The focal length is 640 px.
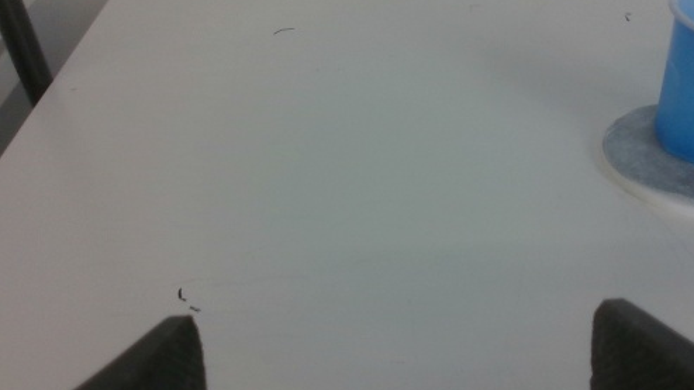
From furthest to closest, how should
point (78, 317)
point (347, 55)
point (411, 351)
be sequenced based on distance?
point (347, 55) → point (78, 317) → point (411, 351)

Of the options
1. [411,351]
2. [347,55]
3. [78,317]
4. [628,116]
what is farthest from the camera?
[347,55]

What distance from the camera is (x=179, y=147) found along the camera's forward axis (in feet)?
1.202

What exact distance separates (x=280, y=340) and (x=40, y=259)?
12.6cm

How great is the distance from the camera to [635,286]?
0.267m

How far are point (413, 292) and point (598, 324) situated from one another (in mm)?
164

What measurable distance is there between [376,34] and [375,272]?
0.231m

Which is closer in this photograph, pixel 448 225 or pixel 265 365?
pixel 265 365

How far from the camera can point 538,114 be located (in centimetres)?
37.1

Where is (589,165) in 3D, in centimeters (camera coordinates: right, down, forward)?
(12.9, -1.6, 33.3)

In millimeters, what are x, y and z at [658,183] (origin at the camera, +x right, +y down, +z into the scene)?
(153, -6, 305)

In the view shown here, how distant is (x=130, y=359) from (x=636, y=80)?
1.236 ft

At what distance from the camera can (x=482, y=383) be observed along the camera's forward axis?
23.7 cm

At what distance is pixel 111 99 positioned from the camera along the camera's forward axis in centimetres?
41.0

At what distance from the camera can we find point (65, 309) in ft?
0.920

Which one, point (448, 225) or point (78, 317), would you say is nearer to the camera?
point (78, 317)

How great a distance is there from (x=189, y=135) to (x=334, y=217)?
0.113m

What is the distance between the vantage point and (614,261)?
279 millimetres

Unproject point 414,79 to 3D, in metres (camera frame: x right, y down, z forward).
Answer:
(0.044, -0.075, 0.409)

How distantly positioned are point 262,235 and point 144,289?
0.057m

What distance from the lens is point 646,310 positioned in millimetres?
257

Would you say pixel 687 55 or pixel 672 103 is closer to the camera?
pixel 687 55

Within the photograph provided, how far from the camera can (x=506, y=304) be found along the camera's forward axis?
265mm
